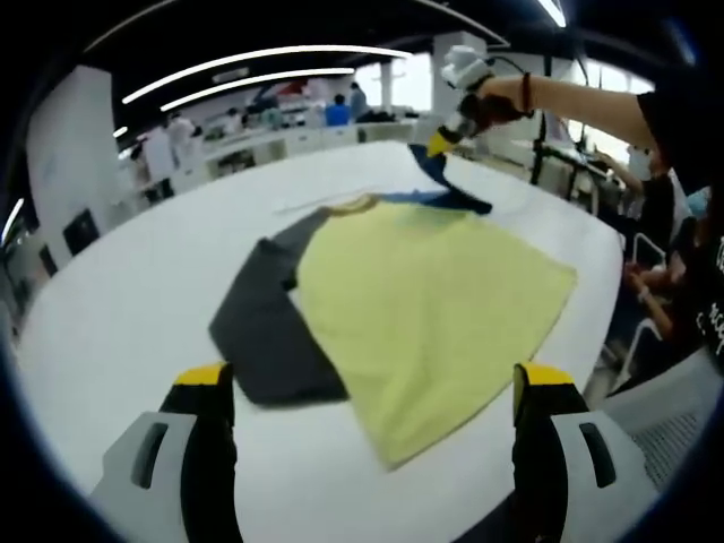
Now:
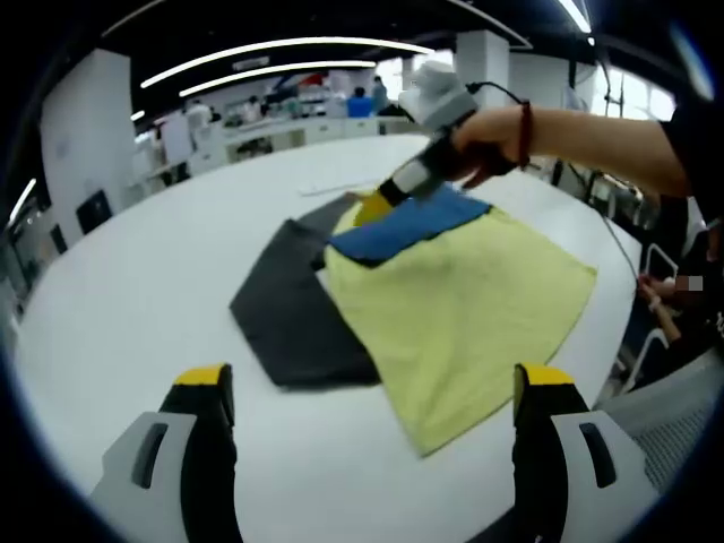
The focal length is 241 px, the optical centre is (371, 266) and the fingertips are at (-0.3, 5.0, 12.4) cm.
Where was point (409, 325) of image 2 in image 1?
[378, 340]
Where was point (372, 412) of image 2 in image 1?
[341, 427]
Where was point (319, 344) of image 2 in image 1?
[291, 363]
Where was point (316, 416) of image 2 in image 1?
[289, 432]
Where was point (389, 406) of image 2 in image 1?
[357, 421]
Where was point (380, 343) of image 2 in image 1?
[349, 359]
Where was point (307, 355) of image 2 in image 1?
[279, 374]
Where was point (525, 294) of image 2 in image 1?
[500, 301]
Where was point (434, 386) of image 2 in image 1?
[402, 399]
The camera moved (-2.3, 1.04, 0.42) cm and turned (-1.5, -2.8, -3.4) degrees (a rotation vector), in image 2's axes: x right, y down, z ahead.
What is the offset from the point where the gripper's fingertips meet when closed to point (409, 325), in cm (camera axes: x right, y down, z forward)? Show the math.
Match in image 1: (378, 340)
Lens distortion: too large to triangulate
Depth by eye ≈ 22.0 cm
Right of the camera ≈ 3.6 cm
Down from the camera ≈ 5.6 cm
Offset = (right, down, depth) - fingertips = (3.6, 5.6, 22.0) - (-0.3, 5.0, 12.4) = (3.9, 0.6, 9.6) cm
Would closing now pinch that exact spot? no
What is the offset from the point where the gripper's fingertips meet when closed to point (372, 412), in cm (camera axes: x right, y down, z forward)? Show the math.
Match in image 1: (341, 427)
Lens distortion: too large to triangulate
Depth by eye ≈ 15.7 cm
Right of the camera ≈ 0.1 cm
Down from the camera ≈ 11.0 cm
Offset = (right, down, depth) - fingertips = (0.1, 11.0, 15.7) - (-0.3, 5.0, 12.4) = (0.4, 6.0, 3.3) cm
Would closing now pinch that exact spot? no
